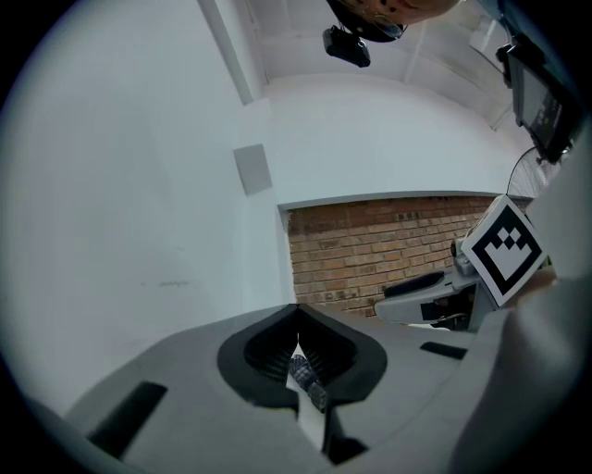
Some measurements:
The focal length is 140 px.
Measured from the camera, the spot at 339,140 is 0.761 m away.
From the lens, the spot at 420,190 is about 0.639 m away.
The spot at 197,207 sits 0.342 m from the camera.
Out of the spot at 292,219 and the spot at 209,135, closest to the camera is the spot at 209,135.
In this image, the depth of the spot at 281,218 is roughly 0.783 m.
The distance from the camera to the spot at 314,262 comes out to 0.779 m.
